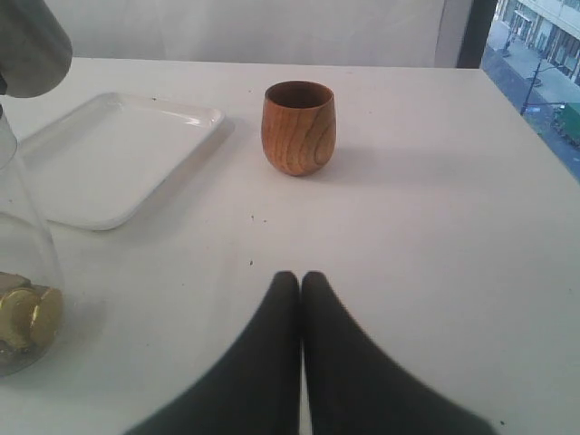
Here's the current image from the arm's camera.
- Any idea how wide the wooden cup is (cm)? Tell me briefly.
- Best guess: 7.3 cm.
